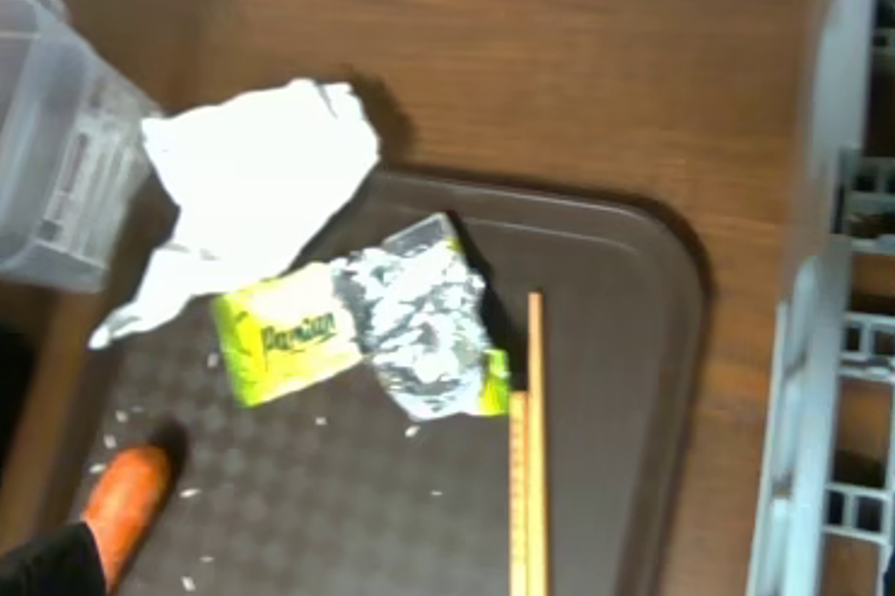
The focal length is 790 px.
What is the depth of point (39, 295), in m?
0.436
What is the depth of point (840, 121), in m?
0.246
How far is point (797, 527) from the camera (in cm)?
22.1
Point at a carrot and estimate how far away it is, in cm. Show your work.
Pixel: (131, 486)
Endpoints: (90, 494), (145, 525)
Size in pixels = sqrt((145 - 90)^2 + (525 - 494)^2) = 63 px
Actual size: about 2.9 cm
Depth = focal length * actual size / size in pixels = 790 * 2.9 / 63 = 36.4 cm
